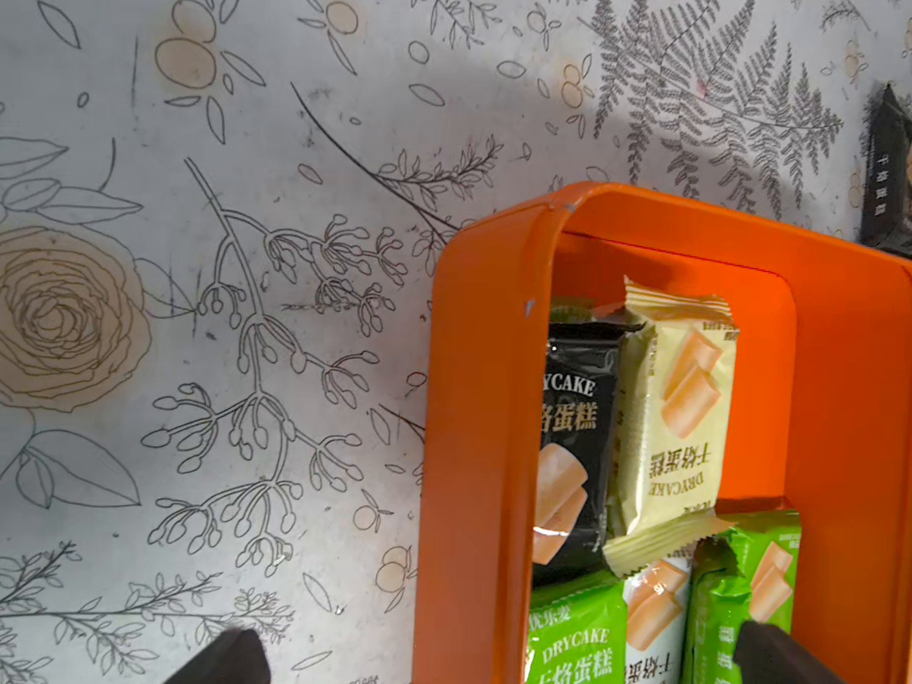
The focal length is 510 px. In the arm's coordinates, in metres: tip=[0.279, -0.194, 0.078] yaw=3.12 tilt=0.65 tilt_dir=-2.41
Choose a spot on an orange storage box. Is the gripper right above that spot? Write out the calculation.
Orange storage box: at (462, 453)
Spot straight below the gripper: (376, 525)
Gap right in the picture ~ 0.014 m
Gap up in the picture ~ 0.025 m
Picture right, in the arm's axes = (cos(yaw), sin(yaw)) = (cos(3.12), sin(3.12)) = (-1.000, 0.022)
Picture up, in the arm's axes = (-sin(yaw), cos(yaw)) = (-0.022, -1.000)
Move = gap right * picture right + gap up * picture up = 0.014 * (-1.000, 0.022) + 0.025 * (-0.022, -1.000) = (-0.015, -0.025) m
Goal = tip + move = (0.279, -0.194) + (-0.015, -0.025) = (0.264, -0.219) m
Length of the move = sqrt((-0.015)**2 + (-0.025)**2) = 0.029 m
Lined up (within 0.02 m)? 0.029 >= 0.02, so no
